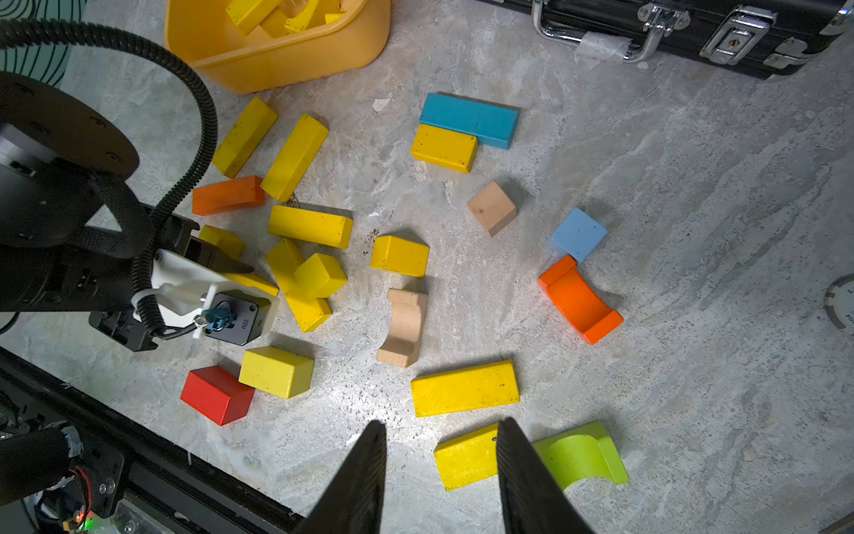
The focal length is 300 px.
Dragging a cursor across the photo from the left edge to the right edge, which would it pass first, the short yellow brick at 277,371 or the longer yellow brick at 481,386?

the short yellow brick

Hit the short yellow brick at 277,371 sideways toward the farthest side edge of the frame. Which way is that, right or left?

right

